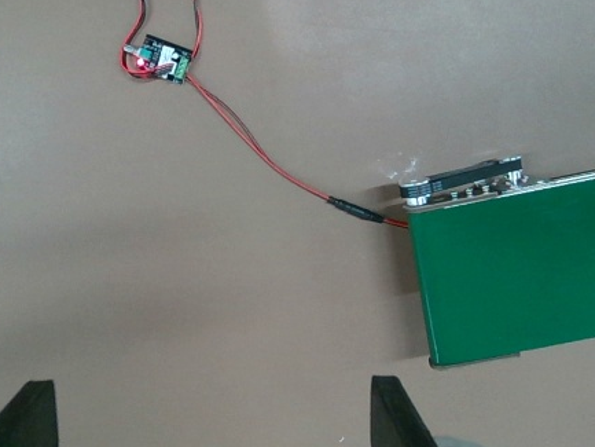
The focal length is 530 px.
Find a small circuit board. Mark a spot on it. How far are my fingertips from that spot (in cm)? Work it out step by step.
Where the fingertips would meet: pixel (216, 390), depth ≈ 16.4 cm
Small circuit board: pixel (165, 58), depth ≈ 52.2 cm
Ahead = object depth - fingertip depth = 52.2 - 16.4 = 35.8 cm
Right of the fingertips ≈ -7.3 cm
Down from the fingertips ≈ -19.0 cm
Total distance = √(ahead² + right² + down²) = √(35.8² + (-7.3)² + (-19.0)²) = 41.2 cm
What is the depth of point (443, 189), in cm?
48.2
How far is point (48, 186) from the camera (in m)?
0.553
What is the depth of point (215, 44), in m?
0.529
